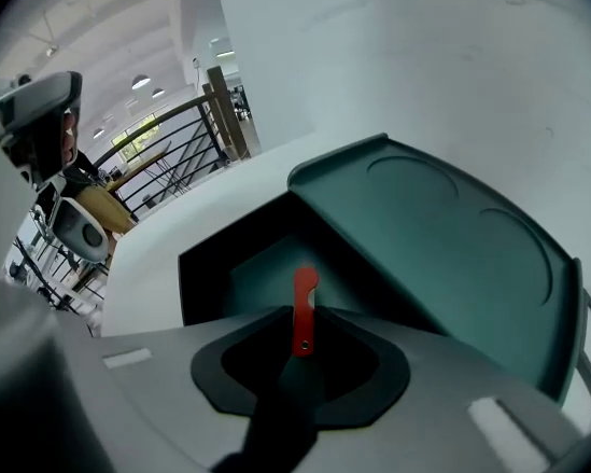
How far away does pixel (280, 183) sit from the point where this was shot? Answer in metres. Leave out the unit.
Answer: 0.277
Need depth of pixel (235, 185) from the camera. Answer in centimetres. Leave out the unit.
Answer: 30.6
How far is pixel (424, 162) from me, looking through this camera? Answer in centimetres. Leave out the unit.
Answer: 12.5
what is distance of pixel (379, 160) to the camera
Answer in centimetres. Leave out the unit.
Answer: 14.2
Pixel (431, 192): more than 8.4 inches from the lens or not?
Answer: no
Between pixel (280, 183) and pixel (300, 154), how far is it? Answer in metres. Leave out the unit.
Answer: 0.109
